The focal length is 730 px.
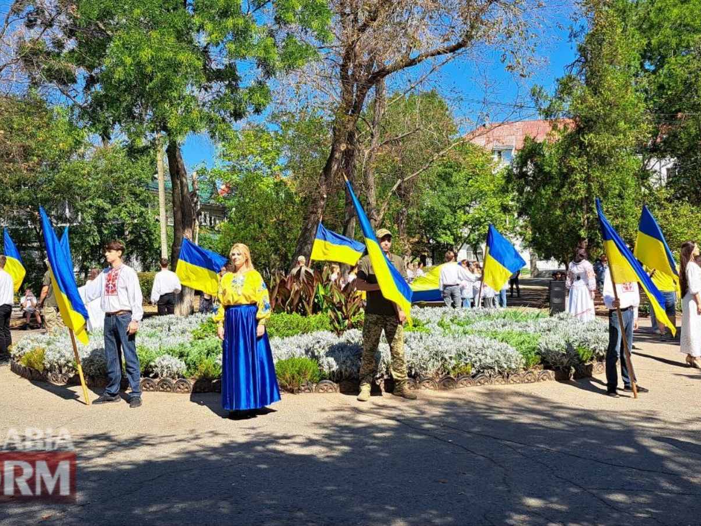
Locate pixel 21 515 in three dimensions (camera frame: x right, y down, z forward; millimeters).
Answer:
(-2067, 1588, 4467)

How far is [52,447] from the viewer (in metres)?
6.14

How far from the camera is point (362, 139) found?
73.0 ft

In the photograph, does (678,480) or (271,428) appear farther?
(271,428)

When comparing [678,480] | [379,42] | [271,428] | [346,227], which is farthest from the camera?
[346,227]

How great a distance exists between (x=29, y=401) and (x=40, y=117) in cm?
1283

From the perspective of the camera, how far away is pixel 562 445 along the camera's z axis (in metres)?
6.25

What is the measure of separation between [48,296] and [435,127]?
558 inches

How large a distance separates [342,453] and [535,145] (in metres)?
21.3

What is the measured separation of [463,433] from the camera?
21.9ft

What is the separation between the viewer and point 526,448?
6141mm

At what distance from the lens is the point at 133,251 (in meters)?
39.8

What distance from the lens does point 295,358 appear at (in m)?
8.85

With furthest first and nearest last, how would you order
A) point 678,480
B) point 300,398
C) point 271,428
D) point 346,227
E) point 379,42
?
point 346,227
point 379,42
point 300,398
point 271,428
point 678,480

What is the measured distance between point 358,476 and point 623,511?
70.3 inches

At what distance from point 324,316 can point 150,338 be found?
9.59 feet

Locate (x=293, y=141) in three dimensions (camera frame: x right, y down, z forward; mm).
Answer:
(-2644, -5593, 33351)

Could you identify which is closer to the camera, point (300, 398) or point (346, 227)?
point (300, 398)

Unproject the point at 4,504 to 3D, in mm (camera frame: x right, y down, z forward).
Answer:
(-2276, 1590, 4673)

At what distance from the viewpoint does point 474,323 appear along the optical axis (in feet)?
40.9

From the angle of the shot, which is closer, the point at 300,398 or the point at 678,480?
the point at 678,480

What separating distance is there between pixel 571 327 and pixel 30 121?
50.3ft

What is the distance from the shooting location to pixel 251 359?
7290mm
